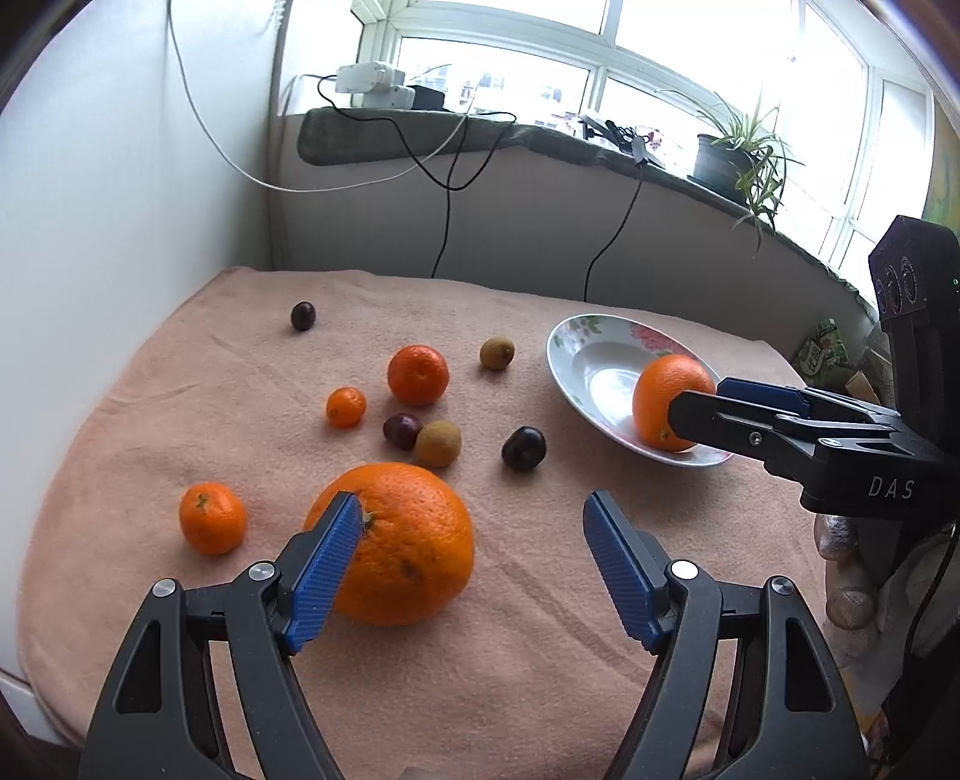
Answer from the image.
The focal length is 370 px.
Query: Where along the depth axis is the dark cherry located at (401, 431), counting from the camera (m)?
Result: Roughly 0.215 m from the viewpoint.
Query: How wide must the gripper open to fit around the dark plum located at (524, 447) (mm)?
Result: Close to 29 mm.
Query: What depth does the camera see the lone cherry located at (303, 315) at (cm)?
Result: I'd estimate 28.6 cm.
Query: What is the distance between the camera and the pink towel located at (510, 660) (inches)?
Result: Its depth is about 5.3 in.
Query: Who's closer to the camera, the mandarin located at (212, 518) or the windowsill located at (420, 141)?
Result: It's the mandarin.
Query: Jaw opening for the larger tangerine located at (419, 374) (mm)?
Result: 42 mm or so.
